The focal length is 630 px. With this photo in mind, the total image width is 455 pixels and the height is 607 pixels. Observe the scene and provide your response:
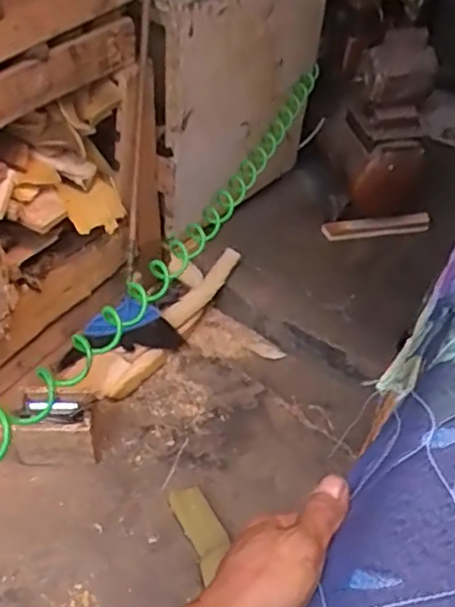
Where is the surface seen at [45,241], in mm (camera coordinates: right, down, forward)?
(-435, -144, 1497)

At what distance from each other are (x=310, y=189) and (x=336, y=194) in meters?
0.10

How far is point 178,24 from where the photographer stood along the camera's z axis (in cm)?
162.3

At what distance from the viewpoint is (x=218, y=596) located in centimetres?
33.3

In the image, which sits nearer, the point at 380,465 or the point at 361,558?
the point at 361,558

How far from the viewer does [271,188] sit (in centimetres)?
222.8

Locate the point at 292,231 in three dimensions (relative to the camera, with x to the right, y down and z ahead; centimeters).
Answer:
(20.1, -21.8, 212.2)

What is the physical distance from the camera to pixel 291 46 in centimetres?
189.7

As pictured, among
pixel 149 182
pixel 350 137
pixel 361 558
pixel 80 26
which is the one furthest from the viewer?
pixel 350 137

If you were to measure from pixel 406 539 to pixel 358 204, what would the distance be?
1.82 meters

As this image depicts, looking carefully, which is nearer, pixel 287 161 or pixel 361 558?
pixel 361 558

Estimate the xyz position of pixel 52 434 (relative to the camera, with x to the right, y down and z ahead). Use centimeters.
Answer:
(-41.5, 30.8, 142.2)

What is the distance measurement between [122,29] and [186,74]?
0.19m

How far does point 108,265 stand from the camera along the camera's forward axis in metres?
1.75

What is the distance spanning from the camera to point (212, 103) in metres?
1.79

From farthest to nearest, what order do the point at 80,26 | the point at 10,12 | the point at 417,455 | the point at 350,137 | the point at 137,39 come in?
the point at 350,137, the point at 137,39, the point at 80,26, the point at 10,12, the point at 417,455

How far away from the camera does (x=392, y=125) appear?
1.97 metres

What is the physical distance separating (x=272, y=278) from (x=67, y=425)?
833mm

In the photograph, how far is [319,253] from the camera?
2.09 m

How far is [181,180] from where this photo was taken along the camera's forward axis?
1.87 m

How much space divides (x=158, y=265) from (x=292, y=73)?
1.09 m

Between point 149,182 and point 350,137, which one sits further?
point 350,137

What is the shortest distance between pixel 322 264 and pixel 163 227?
0.52 metres
